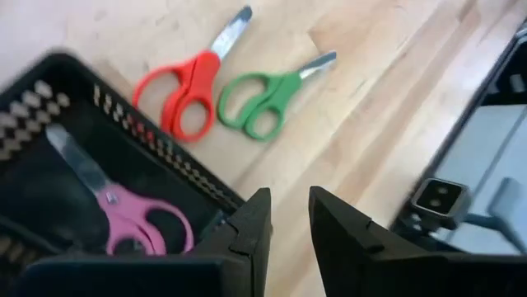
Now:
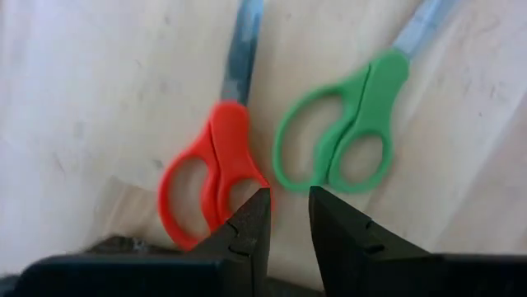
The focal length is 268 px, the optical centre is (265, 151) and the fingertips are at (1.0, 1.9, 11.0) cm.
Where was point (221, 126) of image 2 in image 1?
[203, 64]
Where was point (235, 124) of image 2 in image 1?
[211, 67]
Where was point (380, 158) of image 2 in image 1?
[274, 126]
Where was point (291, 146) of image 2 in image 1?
[233, 98]
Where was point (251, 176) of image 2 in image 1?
[206, 103]
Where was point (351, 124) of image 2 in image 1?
[266, 100]
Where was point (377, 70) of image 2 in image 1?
[287, 79]
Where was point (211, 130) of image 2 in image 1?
[196, 63]
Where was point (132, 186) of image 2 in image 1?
[117, 72]
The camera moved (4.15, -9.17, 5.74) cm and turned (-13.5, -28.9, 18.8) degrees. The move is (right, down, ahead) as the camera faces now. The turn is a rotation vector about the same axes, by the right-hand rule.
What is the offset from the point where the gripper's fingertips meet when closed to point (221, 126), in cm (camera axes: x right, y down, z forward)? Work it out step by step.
Match in image 1: (203, 64)
Lens distortion: small
Without the rotation = (203, 64) rotated by (13.5, 28.9, -18.8) degrees = (301, -6)
Shift in y = -6 - 126 = -132 px
Pixels from centre = -6 - 151 = -157 px
Depth = (focal length · move down - pixels from centre · move ahead) / shift = (268 · (-9.17) - (-157) · 5.74) / (-132) = (-2457.56 - (-901.18)) / (-132) = -1556.38 / (-132) = 11.8 cm
Right of the camera = (x - centre x) · depth / focal length = (221 - 265) · 11.8 / 268 = -1.9 cm
Down from the camera = (y - centre y) · depth / focal length = (126 - 151) · 11.8 / 268 = -1.1 cm
From the fingertips = (right, down, depth) - fingertips = (-1.9, -1.1, 11.8) - (1.0, 1.9, 11.0) = (-2.9, -3.0, 0.8) cm
Between the fingers? no
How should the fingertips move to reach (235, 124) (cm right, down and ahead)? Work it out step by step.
Match in image 1: (211, 67)
Lens distortion: small
Without the rotation = (211, 67) rotated by (13.5, 28.9, -18.8) degrees = (310, -8)
Shift in y = -8 - 124 = -132 px
Pixels from centre = -8 - 151 = -159 px
Depth = (focal length · move down - pixels from centre · move ahead) / shift = (268 · (-9.17) - (-159) · 5.74) / (-132) = (-2457.56 - (-912.66)) / (-132) = -1544.9 / (-132) = 11.7 cm
Right of the camera = (x - centre x) · depth / focal length = (235 - 265) · 11.7 / 268 = -1.3 cm
Down from the camera = (y - centre y) · depth / focal length = (124 - 151) · 11.7 / 268 = -1.2 cm
From the fingertips = (right, down, depth) - fingertips = (-1.3, -1.2, 11.7) - (1.0, 1.9, 11.0) = (-2.3, -3.1, 0.7) cm
Between the fingers? no
